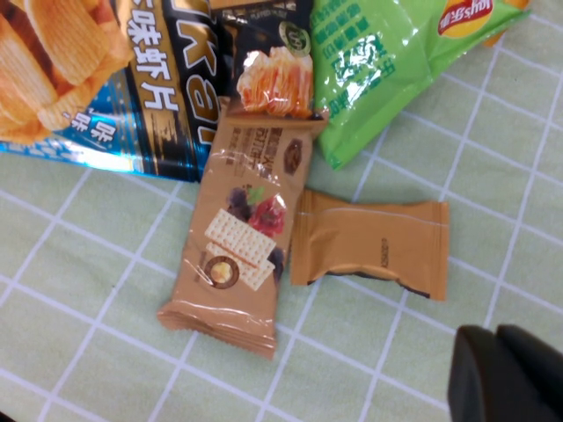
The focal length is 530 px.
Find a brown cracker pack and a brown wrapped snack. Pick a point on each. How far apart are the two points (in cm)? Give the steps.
Brown cracker pack: pixel (242, 237), depth ≈ 27.1 cm
Brown wrapped snack: pixel (369, 245), depth ≈ 27.6 cm
Gap across the image ≈ 6.6 cm
Depth gap = 27.6 - 27.1 = 0.5 cm
Distance = sqrt(gap across the image^2 + depth gap^2) = sqrt(6.6^2 + 0.5^2) = 6.6 cm
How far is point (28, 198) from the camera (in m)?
0.283
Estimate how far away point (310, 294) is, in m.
0.286
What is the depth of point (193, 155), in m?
0.289
